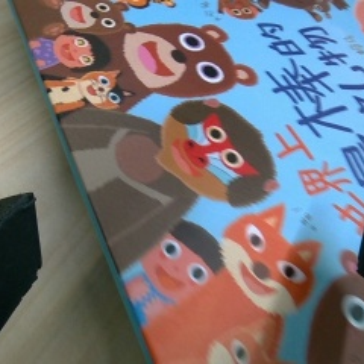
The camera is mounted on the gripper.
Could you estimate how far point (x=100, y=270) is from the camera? 12.1 cm.
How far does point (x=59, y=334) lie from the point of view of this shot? 10.7 cm.
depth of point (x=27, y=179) 13.0 cm.
